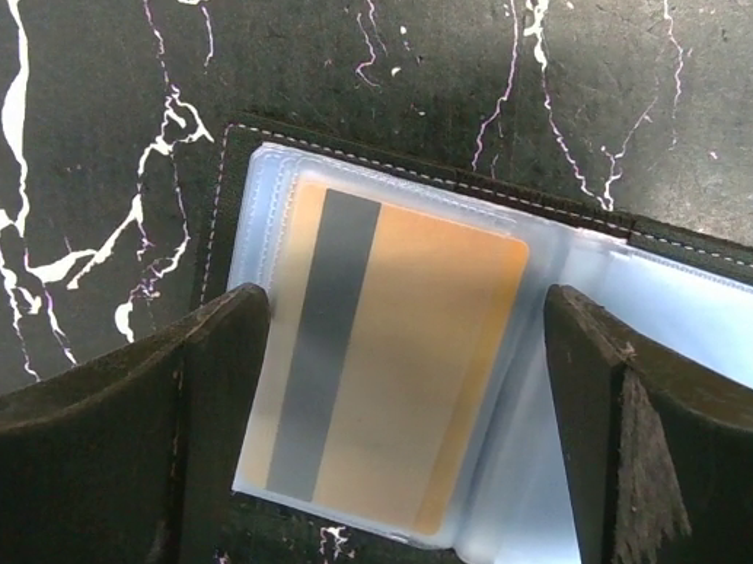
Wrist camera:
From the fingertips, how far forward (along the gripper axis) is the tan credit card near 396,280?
0.7 cm.

